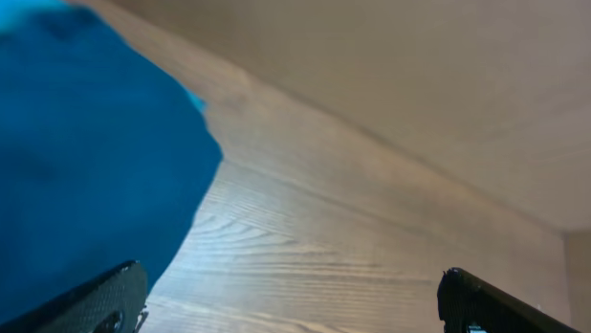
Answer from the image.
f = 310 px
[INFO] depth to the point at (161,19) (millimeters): 468
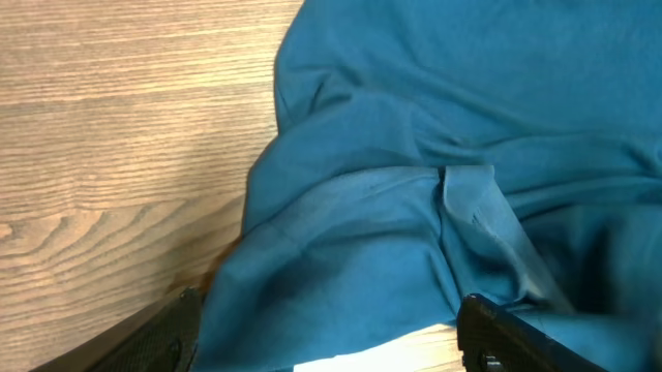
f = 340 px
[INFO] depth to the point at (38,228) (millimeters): 261
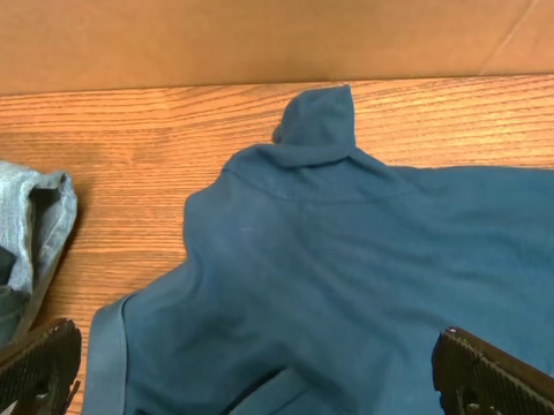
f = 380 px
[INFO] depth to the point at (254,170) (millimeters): 322
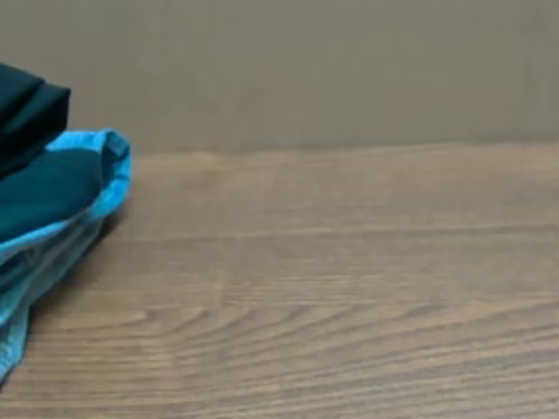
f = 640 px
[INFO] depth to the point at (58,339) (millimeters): 378
